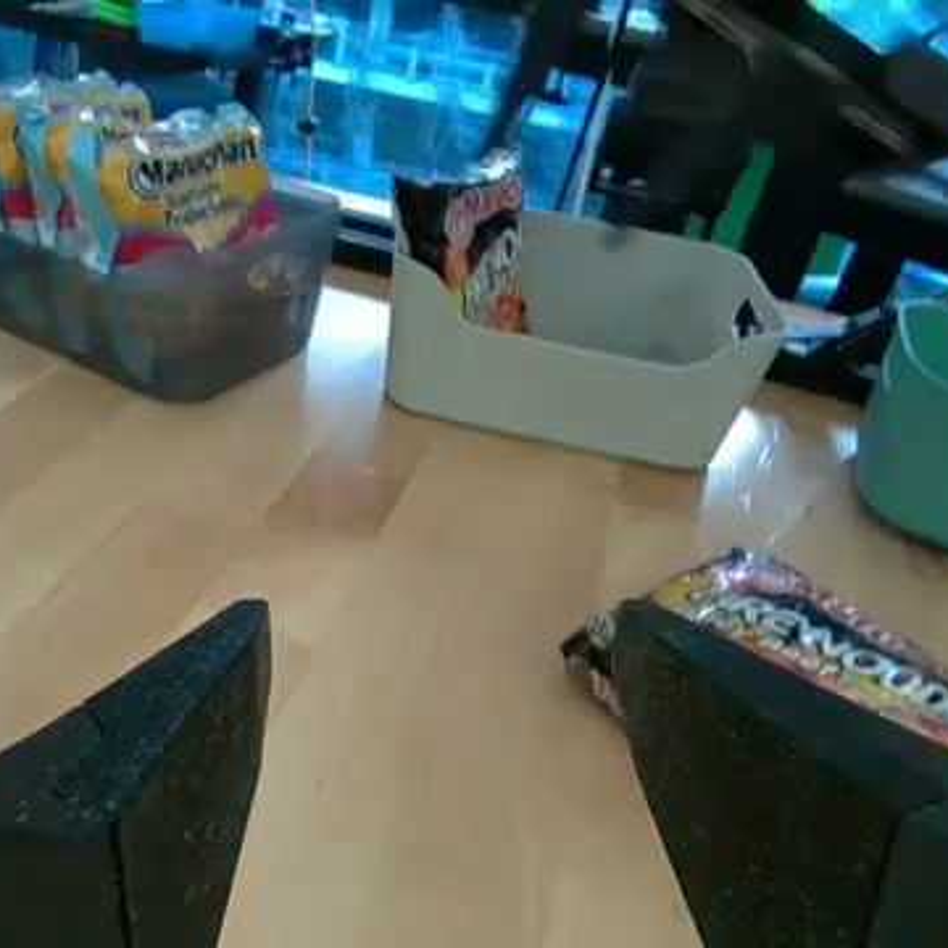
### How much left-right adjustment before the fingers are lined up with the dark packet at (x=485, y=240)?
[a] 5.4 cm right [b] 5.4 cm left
[a]

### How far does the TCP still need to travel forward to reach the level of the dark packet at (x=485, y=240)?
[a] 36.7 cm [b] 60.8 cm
[a]

